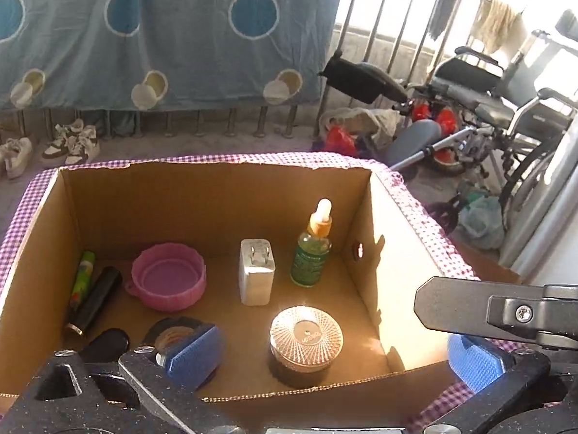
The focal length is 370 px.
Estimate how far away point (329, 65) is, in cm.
107.0
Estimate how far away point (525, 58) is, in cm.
130.3
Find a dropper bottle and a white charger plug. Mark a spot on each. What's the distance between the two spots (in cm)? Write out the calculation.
Dropper bottle: at (313, 248), depth ≈ 32.5 cm
White charger plug: at (256, 259), depth ≈ 30.2 cm
Difference in the image plane ≈ 4.8 cm
Depth difference = 32.5 − 30.2 = 2.3 cm
Straight-line distance = √(difference in the image plane² + depth difference²) = √(4.8² + 2.3²) = 5.3 cm
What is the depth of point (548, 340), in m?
0.087
